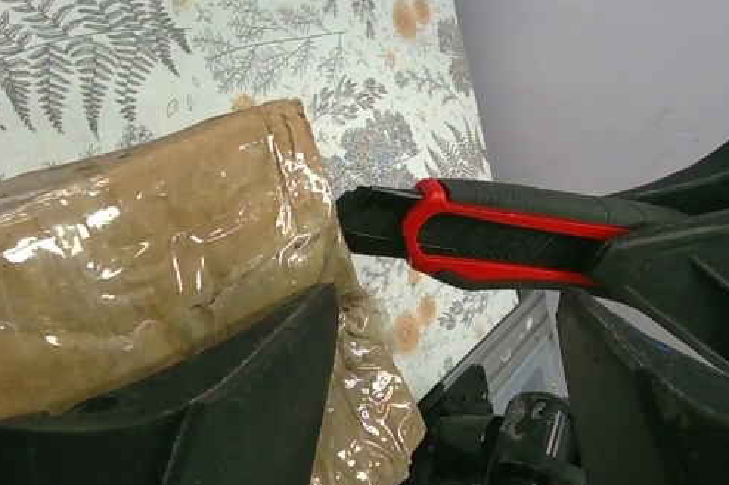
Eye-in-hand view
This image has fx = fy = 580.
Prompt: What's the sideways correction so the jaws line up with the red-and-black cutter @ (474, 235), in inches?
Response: 0.3 right

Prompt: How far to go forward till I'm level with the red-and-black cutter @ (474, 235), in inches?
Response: 0.9

